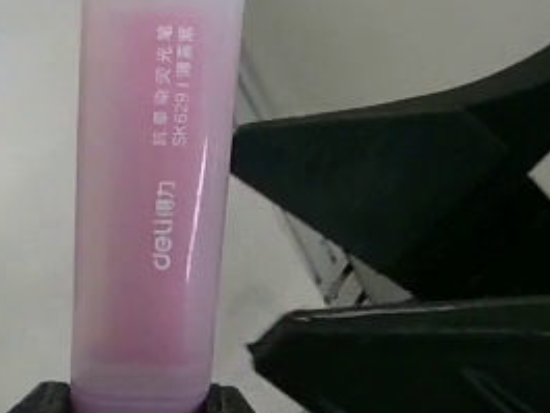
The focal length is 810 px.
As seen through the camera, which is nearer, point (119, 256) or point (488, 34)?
point (119, 256)

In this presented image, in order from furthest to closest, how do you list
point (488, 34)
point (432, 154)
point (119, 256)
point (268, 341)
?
point (488, 34) > point (432, 154) > point (268, 341) > point (119, 256)

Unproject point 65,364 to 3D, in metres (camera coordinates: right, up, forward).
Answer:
(-0.118, -0.089, 0.441)

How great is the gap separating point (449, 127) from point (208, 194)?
0.126m

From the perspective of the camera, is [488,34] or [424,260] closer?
[424,260]

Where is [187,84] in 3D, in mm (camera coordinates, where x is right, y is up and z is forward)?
(-13, 17, 117)

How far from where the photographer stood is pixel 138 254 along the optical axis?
0.395 feet

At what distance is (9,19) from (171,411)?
38.4 centimetres

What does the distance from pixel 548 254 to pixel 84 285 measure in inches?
5.73

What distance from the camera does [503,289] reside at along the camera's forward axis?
0.231m

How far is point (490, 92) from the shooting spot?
23.6 centimetres

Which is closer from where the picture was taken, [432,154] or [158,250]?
[158,250]

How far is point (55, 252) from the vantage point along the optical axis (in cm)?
45.2

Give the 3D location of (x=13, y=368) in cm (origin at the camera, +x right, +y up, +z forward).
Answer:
(-14.0, -8.6, 41.5)

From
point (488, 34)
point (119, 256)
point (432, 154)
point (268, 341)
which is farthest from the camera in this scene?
point (488, 34)

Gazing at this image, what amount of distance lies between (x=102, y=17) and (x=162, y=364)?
52 mm

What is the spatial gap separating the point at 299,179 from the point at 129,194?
118 mm

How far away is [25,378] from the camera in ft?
1.376

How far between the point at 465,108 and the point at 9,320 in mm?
282

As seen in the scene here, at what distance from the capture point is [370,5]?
0.635 meters

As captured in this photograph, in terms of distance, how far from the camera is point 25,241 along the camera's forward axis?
17.24 inches

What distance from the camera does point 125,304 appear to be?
0.399 ft

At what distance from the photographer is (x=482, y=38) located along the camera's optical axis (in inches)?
24.20
